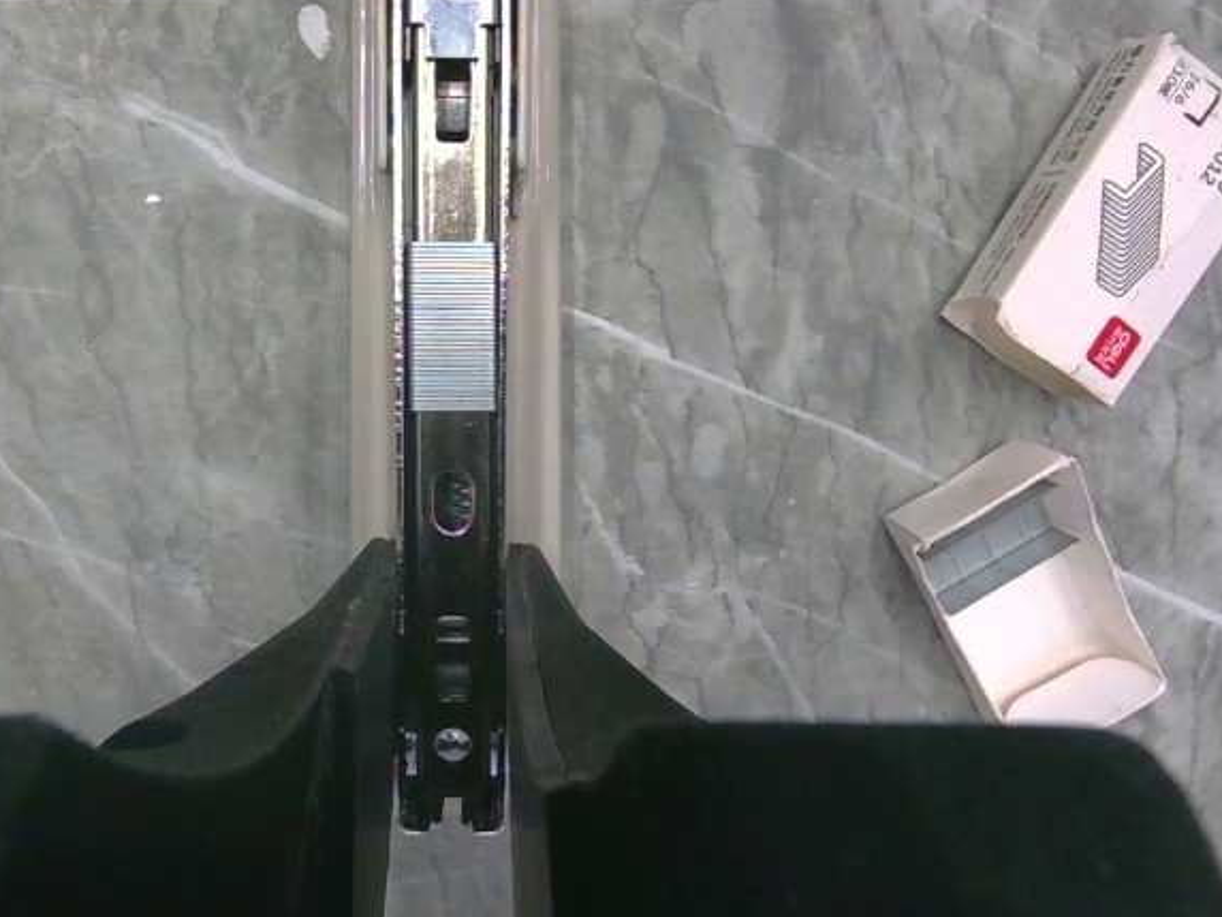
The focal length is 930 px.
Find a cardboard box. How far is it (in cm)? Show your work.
Pixel: (1167, 150)
Edge pixels: (1038, 165), (1200, 276)
Size in pixels = √((1200 − 1038)² + (276 − 165)²) = 196 px
Actual size ≈ 3.2 cm
Distance = focal length × actual size / size in pixels = 930 × 3.2 / 196 = 15.2 cm
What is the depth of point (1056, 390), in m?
0.17
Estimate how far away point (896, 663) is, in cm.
18.2
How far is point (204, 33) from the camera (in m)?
0.15
